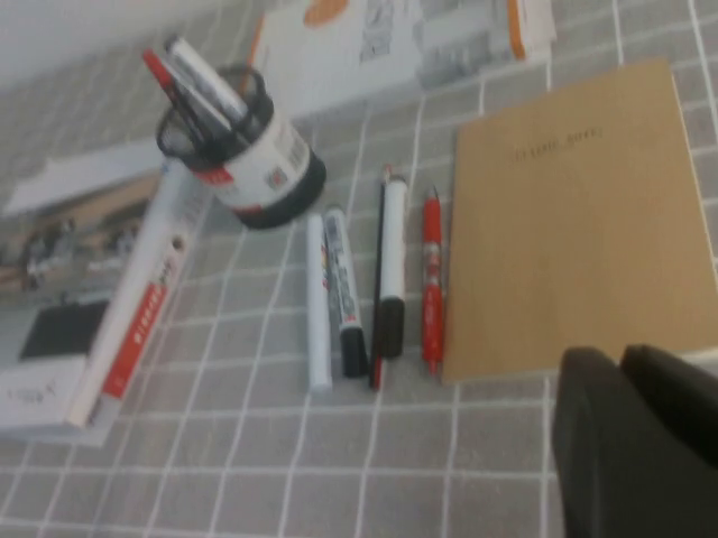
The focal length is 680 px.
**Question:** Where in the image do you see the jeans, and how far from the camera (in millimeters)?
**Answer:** not in view

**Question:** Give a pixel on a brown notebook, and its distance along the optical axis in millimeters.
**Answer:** (572, 214), 389 millimetres

